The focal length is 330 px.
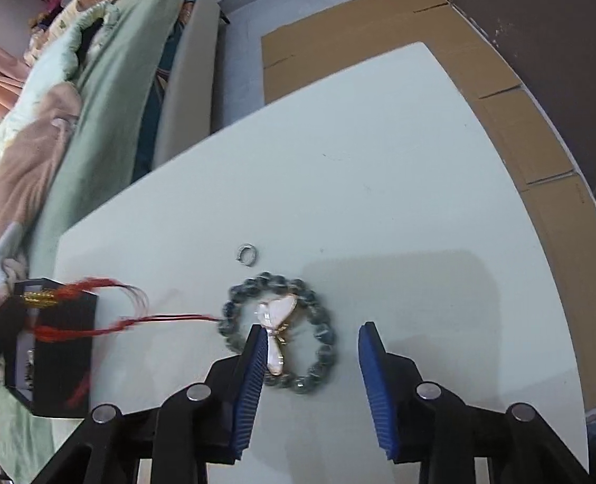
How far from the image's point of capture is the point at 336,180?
0.595 ft

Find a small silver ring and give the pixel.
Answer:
(246, 254)

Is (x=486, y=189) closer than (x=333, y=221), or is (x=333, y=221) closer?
(x=486, y=189)

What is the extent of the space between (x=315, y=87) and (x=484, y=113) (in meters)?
0.602

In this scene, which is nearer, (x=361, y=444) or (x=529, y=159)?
(x=361, y=444)

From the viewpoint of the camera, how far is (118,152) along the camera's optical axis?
49.3 centimetres

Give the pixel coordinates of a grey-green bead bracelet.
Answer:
(324, 334)

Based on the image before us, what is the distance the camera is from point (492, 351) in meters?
0.115

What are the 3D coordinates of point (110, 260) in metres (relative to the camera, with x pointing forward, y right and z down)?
(0.262, -0.172, 0.016)

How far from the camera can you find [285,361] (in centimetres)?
15.8

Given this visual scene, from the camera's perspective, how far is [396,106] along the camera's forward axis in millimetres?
178

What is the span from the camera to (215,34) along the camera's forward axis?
1.072m

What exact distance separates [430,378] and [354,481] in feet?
0.206

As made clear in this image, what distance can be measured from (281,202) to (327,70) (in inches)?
33.08

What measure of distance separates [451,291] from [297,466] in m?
0.116

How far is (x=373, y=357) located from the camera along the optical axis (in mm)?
90

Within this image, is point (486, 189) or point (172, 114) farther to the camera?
point (172, 114)

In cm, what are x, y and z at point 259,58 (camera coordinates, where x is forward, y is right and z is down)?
(105.2, -14.7, -67.1)

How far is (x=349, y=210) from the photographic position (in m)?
0.172
